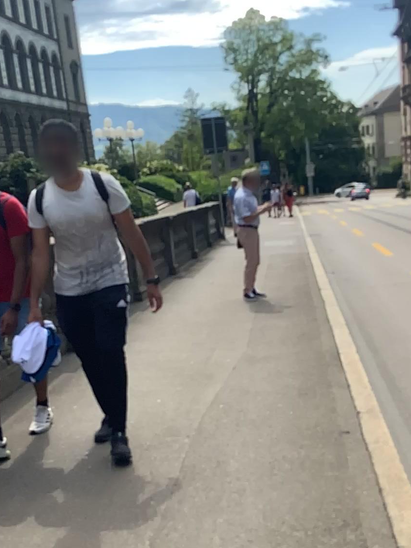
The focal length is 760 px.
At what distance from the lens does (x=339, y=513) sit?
3.27 metres

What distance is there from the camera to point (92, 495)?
3.69 m

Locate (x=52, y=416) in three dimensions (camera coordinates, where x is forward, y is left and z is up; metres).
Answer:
(4.95, 0.99, -0.92)

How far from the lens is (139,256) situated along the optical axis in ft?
14.1

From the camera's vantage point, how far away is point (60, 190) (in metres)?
4.26

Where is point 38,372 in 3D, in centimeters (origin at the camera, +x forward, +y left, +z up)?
(422, 92, -54)

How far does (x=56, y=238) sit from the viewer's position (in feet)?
14.1

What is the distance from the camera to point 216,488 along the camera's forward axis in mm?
3670

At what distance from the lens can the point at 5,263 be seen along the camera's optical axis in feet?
14.4

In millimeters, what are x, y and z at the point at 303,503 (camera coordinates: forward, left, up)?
(3411, -445, -1042)

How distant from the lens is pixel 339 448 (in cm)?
405

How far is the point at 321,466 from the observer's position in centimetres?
382
